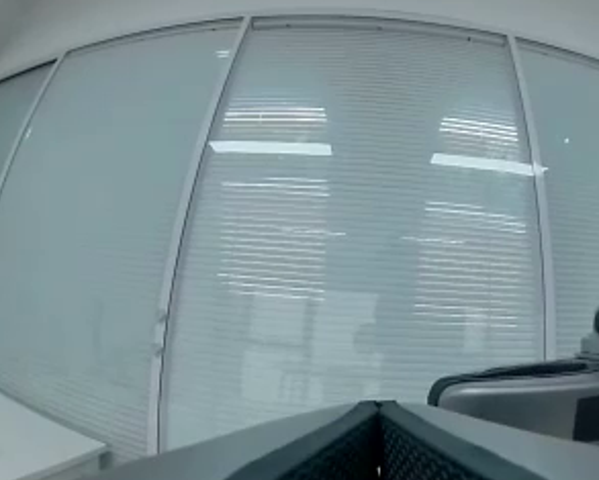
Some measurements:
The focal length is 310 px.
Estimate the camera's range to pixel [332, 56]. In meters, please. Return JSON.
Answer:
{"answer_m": 1.076}
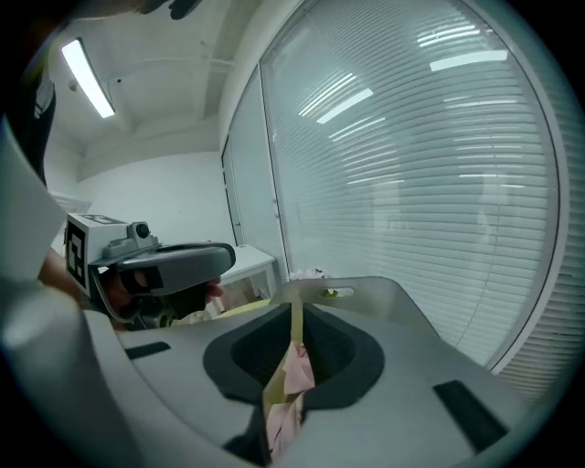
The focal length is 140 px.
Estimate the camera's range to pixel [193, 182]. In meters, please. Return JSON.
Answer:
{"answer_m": 2.146}
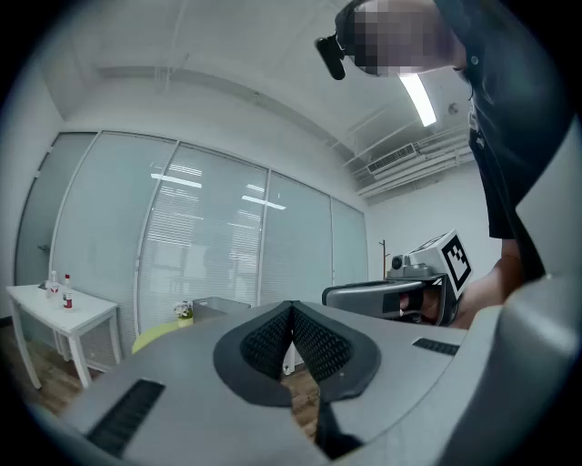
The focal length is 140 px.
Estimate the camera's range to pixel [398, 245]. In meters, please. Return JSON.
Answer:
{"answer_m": 2.251}
